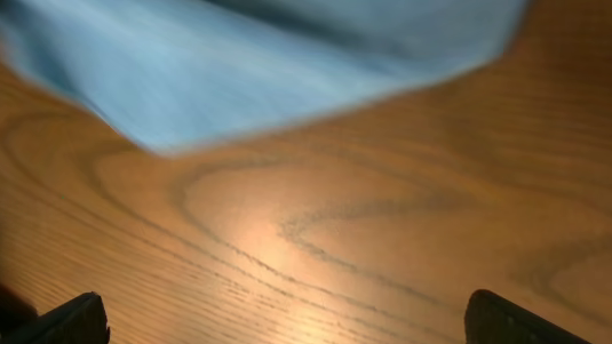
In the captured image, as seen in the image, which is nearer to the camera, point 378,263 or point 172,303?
point 378,263

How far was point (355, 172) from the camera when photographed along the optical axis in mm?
232

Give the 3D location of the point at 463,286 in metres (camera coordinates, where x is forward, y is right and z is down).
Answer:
(0.216, 0.090, 0.066)

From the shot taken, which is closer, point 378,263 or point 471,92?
point 471,92

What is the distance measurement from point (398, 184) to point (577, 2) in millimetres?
124

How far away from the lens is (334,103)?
0.23 metres

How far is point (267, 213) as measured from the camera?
25.2 cm

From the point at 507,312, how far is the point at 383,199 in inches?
5.87

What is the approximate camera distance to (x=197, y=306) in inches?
10.77

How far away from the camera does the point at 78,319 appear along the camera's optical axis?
81mm

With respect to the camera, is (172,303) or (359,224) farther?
(172,303)

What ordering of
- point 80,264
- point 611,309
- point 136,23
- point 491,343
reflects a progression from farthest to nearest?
point 80,264 > point 136,23 > point 611,309 > point 491,343

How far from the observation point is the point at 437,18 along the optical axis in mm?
212

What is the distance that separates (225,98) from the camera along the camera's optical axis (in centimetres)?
25.3

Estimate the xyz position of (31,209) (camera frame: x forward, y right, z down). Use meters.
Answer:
(0.325, -0.255, 0.035)

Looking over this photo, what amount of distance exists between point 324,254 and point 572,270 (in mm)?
133

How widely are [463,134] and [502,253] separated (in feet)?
0.23

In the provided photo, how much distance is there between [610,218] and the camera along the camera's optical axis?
19.4 cm

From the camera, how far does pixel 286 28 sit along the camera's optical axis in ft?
0.77

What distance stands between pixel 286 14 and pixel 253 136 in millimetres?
81

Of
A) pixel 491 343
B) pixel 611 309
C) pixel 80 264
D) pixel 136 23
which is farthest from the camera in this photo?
pixel 80 264

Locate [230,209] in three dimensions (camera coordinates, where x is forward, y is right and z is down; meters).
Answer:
(0.260, -0.054, 0.027)

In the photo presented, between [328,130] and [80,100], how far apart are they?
0.21m
